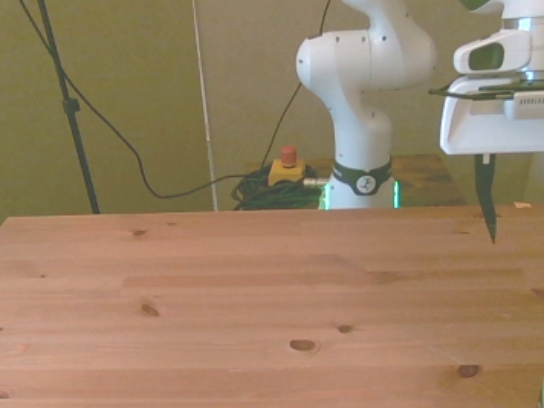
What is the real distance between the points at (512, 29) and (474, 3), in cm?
7.7
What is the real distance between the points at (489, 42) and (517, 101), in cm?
6.3
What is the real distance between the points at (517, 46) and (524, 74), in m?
0.034
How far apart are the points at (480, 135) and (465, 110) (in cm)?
2.9
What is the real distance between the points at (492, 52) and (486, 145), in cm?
9.0
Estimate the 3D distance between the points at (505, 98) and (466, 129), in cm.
4.4
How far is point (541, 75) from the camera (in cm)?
54.9
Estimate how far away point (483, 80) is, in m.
0.565
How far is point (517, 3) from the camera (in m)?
0.537
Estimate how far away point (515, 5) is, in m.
0.539
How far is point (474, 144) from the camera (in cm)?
59.7
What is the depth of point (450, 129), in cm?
59.6
